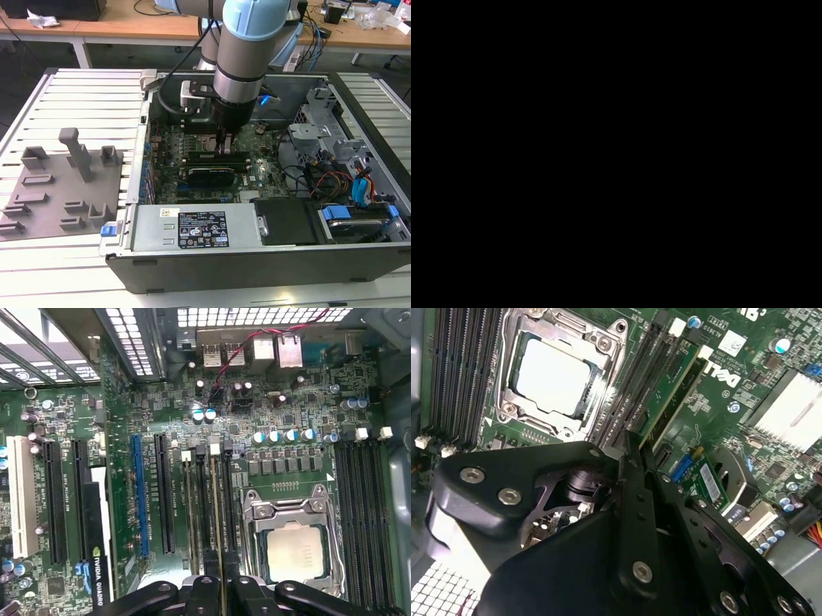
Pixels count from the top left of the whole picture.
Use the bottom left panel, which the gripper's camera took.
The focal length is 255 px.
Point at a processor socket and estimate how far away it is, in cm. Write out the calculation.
Location: (292, 548)
Opposite edges: (244, 546), (336, 539)
Apparent size = √((336 − 244)² + (546 − 539)²) = 92 px
Physical size ≈ 7.5 cm
Distance = focal length × physical size / apparent size = 255 × 7.5 / 92 = 20.8 cm
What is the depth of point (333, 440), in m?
0.200
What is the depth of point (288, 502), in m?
0.199
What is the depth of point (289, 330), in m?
0.172
